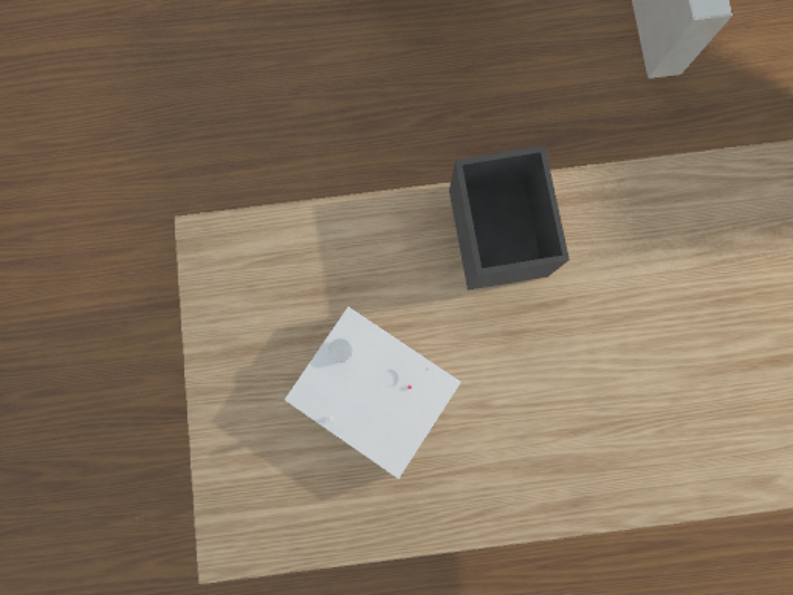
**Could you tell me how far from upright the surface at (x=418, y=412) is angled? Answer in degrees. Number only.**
90

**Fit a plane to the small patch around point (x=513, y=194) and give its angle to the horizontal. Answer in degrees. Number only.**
0

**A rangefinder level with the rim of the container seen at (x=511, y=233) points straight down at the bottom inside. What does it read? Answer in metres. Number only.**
0.112

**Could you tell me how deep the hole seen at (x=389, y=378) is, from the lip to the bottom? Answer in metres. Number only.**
0.004

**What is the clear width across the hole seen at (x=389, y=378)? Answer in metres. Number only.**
0.024

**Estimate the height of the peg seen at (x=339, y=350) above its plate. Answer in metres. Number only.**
0.017

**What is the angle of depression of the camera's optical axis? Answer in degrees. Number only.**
81

